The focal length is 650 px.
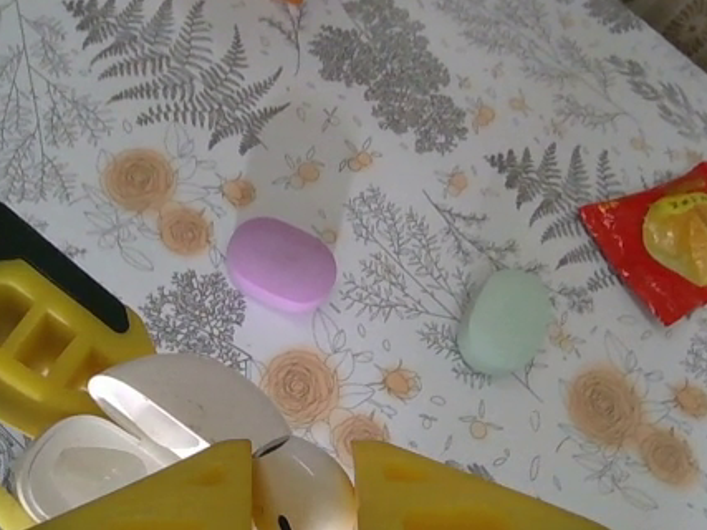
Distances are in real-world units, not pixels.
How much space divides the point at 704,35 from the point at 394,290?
333mm

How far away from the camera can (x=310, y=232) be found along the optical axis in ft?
1.226

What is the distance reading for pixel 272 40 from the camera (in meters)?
0.418

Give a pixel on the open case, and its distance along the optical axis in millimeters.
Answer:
[116, 454], 118 millimeters

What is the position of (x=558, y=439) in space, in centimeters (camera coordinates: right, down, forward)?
(11.0, 9.4, 36.5)

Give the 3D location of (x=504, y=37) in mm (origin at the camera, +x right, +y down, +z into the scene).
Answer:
(108, -164, 467)

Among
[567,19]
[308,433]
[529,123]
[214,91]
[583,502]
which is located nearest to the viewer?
[308,433]

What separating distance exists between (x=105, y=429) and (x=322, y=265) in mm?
226

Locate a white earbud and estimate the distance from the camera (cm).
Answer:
(303, 499), 8.6 cm

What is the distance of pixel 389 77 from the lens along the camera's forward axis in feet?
1.408

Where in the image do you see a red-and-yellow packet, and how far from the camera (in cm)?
(679, 240), 41.3 cm

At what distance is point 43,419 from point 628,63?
1.586 feet

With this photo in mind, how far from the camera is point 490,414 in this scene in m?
0.361

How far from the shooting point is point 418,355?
0.363 meters

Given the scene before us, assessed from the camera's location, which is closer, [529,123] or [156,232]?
[156,232]

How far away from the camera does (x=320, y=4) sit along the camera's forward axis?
1.439 feet

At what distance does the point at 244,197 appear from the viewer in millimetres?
372

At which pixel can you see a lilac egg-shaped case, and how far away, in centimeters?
(282, 264), 33.4 centimeters

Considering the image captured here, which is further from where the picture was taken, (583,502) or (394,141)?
(394,141)

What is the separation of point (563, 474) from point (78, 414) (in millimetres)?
303

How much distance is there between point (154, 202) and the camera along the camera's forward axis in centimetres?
35.7
